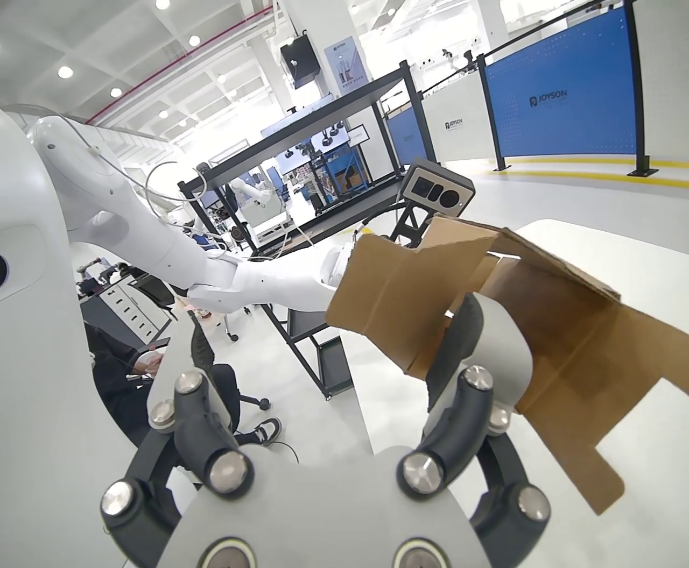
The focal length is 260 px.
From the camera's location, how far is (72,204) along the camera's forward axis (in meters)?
0.28

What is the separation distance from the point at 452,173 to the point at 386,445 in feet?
1.18

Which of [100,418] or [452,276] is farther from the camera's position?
[100,418]

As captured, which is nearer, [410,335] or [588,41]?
[410,335]

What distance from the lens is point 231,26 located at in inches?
151.01

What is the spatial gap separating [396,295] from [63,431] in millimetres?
279

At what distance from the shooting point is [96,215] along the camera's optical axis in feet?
1.03

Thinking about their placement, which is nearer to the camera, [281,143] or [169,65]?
[281,143]

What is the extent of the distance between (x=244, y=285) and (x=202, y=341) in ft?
1.19

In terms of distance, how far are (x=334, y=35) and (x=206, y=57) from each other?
2.52m

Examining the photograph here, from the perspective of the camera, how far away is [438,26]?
3900 millimetres

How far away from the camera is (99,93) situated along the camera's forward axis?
3696mm

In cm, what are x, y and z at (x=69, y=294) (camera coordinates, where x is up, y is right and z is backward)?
(-0.7, -21.0, -19.8)

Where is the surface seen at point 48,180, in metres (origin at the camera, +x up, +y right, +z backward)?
(0.086, -0.233, -0.196)

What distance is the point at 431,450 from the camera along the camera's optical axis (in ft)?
0.20

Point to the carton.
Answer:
[564, 329]

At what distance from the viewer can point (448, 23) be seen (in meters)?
3.87

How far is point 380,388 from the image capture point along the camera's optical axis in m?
0.45
